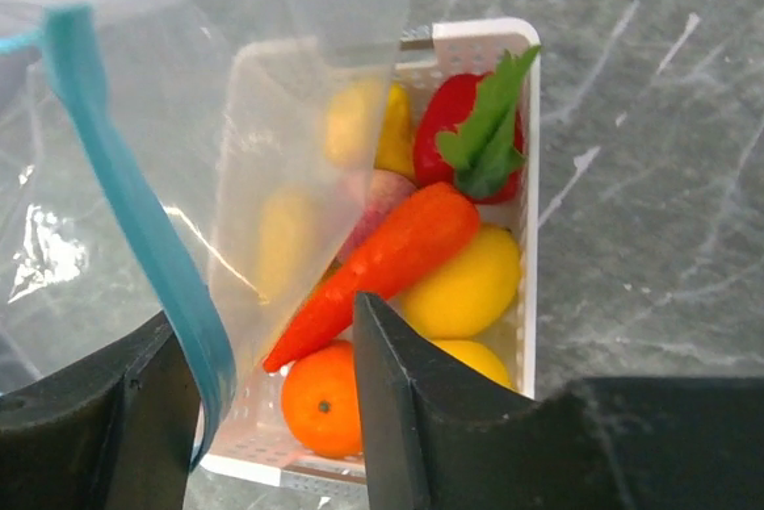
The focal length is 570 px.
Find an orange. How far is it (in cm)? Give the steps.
Position in the image: (319, 389)
Edge pixels: (315, 353), (325, 456)
Span in pixels = √((325 - 315)² + (456 - 353)²) = 103 px
True span ≈ 6.5 cm
Distance from the camera = focal length × true span / span in pixels = 570 × 6.5 / 103 = 36.0 cm
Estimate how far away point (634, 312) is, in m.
0.38
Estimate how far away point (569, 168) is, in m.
0.40
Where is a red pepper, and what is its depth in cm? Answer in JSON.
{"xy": [488, 176], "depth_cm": 33.1}
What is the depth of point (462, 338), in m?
0.37
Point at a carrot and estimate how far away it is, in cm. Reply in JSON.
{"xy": [431, 225], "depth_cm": 33.3}
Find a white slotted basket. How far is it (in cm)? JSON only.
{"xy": [257, 455], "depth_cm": 37.5}
